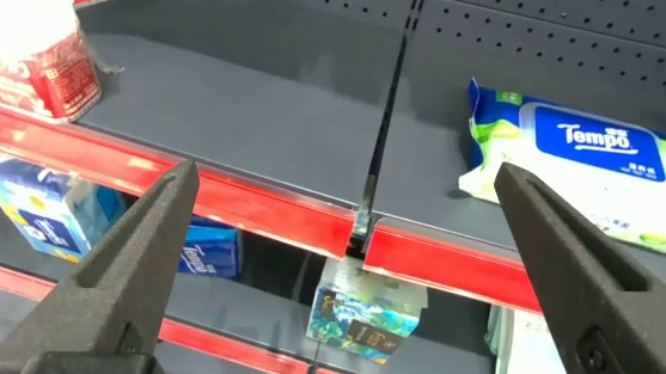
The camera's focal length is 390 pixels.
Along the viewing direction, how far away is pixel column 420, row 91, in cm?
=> ~42.7 cm
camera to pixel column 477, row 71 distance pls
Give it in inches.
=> ~18.6 in
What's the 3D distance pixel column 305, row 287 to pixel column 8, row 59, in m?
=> ~0.582 m
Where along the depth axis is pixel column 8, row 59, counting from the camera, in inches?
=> ~10.3 in
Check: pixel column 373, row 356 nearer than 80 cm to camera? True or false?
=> true
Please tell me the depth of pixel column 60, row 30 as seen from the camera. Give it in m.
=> ~0.270 m
